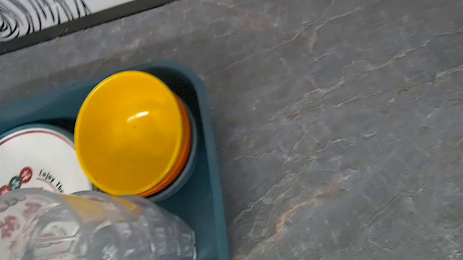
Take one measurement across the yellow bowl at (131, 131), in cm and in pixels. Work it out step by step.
Actual size ≈ 11.2 cm
Edges: (86, 174), (173, 93)
Apparent size = √((173 − 86)² + (174 − 93)²) = 119 px
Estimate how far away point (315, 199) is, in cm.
33.5
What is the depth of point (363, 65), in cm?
36.3
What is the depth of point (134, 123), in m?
0.345
